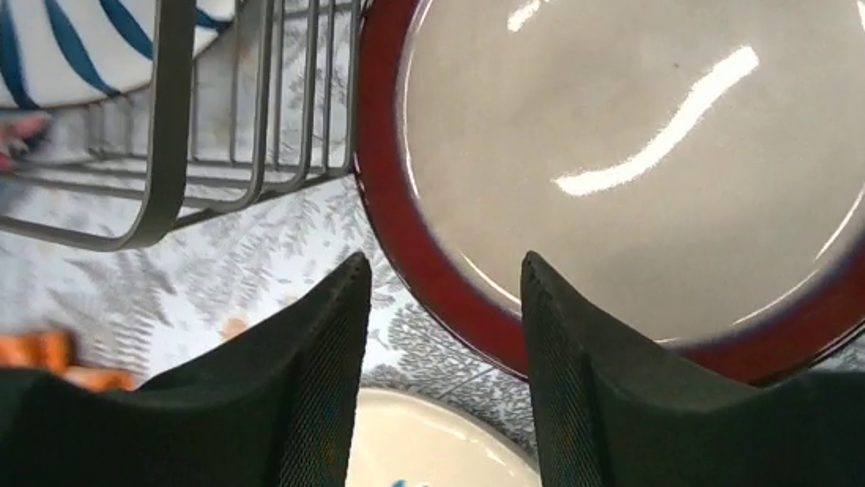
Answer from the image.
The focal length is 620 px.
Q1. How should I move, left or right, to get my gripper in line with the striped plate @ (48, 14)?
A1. left

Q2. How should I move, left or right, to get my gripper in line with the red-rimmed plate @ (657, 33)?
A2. right

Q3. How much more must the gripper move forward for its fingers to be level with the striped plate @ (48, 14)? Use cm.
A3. 11.2

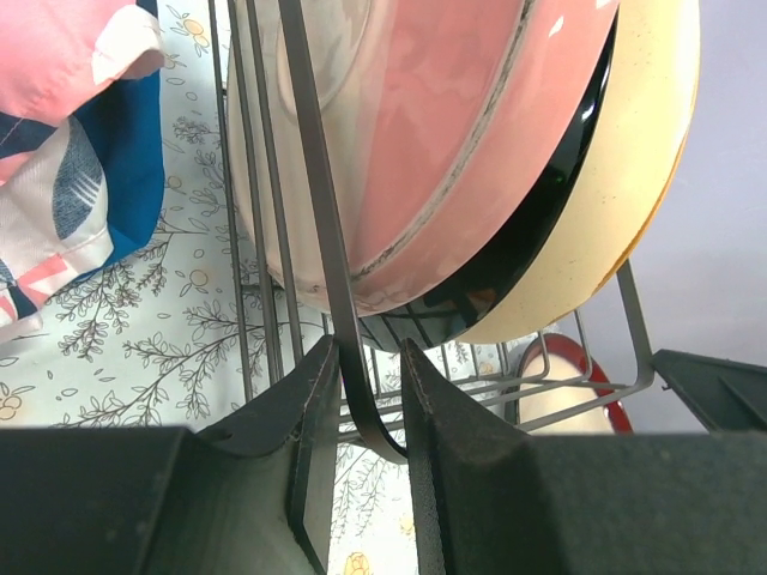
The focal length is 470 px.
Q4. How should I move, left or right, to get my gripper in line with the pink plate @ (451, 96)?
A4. right

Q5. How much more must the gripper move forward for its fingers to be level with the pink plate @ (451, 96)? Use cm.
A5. 2.3

